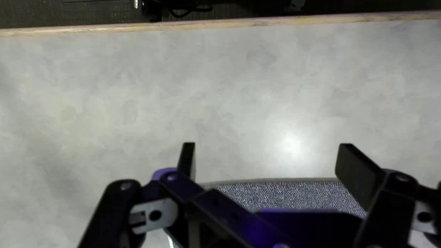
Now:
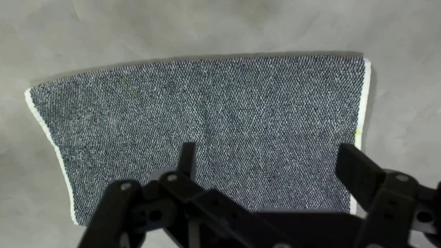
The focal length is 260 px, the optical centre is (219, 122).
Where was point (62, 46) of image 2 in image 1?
hidden
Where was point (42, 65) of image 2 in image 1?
hidden
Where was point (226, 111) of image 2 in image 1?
hidden
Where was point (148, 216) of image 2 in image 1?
on the gripper
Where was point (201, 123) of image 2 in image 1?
hidden
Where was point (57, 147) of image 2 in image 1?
hidden
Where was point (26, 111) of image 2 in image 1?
hidden
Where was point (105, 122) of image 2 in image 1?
hidden
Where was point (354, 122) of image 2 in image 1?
hidden
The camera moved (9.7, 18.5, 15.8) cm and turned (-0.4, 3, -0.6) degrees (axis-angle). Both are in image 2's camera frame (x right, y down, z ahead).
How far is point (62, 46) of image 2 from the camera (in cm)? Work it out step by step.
Same point in image 1: hidden, so can't triangulate
Estimated depth ≈ 33.3 cm
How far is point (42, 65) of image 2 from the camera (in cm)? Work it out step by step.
Same point in image 1: hidden, so can't triangulate
Estimated depth ≈ 34.2 cm
